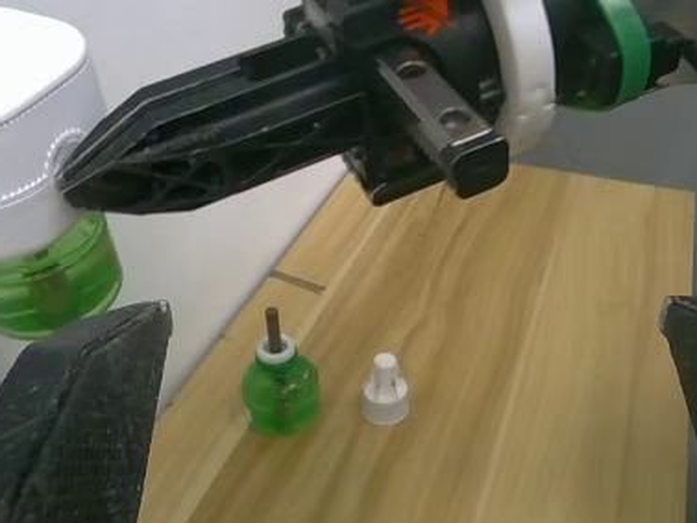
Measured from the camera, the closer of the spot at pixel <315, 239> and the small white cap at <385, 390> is the small white cap at <385, 390>.
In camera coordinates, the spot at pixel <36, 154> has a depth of 173mm.
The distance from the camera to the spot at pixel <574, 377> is 433mm.
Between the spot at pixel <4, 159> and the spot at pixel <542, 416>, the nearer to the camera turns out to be the spot at pixel <4, 159>.
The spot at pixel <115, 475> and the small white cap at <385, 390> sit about 334mm from each other.
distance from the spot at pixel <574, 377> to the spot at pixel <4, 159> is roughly 352mm
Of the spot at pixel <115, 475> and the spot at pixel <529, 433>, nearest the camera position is the spot at pixel <115, 475>.
